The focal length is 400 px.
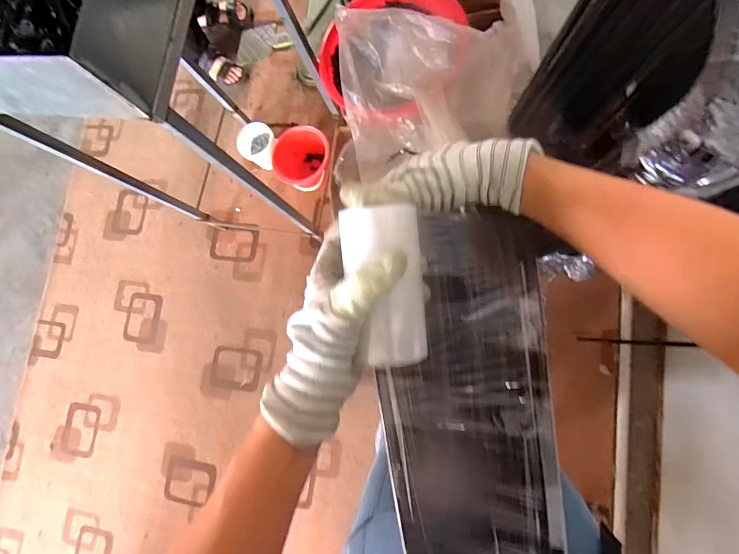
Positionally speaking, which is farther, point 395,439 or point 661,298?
point 395,439

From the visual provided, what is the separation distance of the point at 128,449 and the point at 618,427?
4.725ft

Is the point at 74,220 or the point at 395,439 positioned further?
the point at 74,220

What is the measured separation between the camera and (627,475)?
0.991 metres

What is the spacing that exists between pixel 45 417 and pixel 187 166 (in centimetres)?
93.1

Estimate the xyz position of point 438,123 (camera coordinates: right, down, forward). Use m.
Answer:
(0.154, -0.341, 0.877)

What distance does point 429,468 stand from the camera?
0.938ft

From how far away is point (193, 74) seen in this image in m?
1.104

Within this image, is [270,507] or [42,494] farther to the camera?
[42,494]

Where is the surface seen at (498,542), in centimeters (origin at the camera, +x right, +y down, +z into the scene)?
(8.7, 18.0, 26.8)

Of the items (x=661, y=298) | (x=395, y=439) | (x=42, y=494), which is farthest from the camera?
(x=42, y=494)

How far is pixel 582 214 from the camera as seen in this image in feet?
0.816

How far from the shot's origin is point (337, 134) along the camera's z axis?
1.117 metres

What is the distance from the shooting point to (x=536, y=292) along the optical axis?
0.947ft

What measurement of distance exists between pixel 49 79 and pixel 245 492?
1.737 feet

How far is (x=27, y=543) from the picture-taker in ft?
4.051

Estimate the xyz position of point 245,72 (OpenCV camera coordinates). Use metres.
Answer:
(-0.433, -0.711, 1.376)

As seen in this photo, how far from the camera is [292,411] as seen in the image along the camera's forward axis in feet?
0.801

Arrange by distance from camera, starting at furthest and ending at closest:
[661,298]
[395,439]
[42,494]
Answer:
[42,494] → [395,439] → [661,298]

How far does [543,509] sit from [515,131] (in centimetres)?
86.7

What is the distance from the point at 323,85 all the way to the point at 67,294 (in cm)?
110.8

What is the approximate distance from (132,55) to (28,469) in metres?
1.405

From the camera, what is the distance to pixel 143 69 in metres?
0.511
